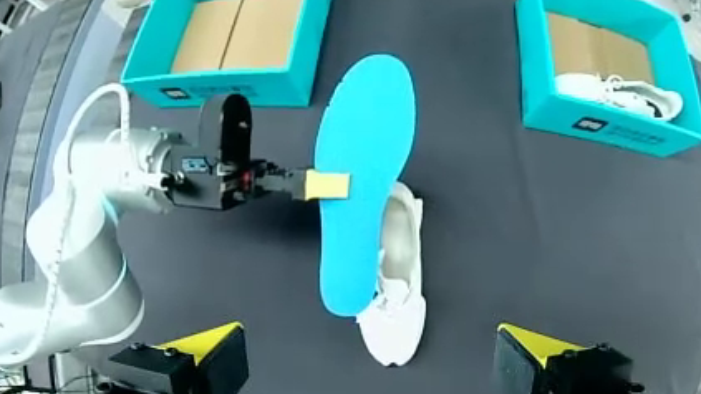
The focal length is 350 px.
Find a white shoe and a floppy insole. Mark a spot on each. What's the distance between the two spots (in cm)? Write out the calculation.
White shoe: pixel (391, 321), depth ≈ 48.7 cm
Floppy insole: pixel (367, 131), depth ≈ 31.6 cm
Gap in the image plane ≈ 24.1 cm
Depth gap = 48.7 − 31.6 = 17.1 cm
Total distance = √(gap in the image plane² + depth gap²) = √(24.1² + 17.1²) = 29.6 cm
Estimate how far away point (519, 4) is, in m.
0.59
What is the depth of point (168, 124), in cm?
64.5
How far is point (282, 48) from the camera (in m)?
0.64
